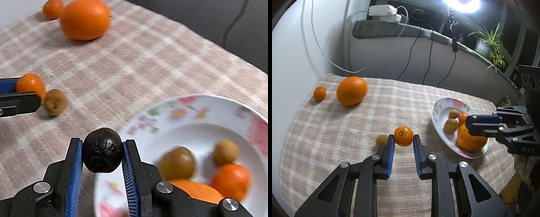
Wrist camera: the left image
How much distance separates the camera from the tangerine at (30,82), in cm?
16.9 cm
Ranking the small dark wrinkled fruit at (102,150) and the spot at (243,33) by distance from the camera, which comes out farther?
the spot at (243,33)
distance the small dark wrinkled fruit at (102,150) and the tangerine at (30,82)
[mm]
101 mm
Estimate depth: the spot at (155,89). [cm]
25.8 cm
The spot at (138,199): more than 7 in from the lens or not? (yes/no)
no
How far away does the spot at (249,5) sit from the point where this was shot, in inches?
13.2 in
